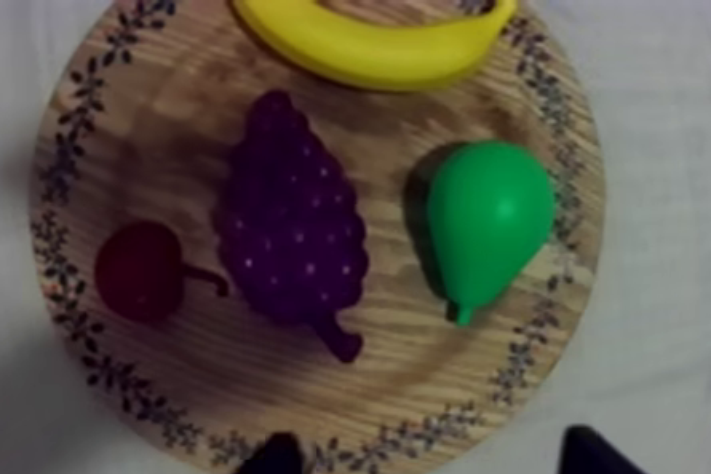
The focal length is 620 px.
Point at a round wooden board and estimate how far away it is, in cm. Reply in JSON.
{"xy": [376, 367], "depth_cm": 34.7}
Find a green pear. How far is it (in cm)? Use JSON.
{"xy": [489, 208], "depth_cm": 28.7}
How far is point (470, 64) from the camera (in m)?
0.302
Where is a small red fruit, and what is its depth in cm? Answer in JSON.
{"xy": [138, 272], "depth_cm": 27.2}
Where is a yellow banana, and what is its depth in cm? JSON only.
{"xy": [376, 42], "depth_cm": 28.7}
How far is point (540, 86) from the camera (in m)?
0.334
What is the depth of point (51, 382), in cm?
31.2
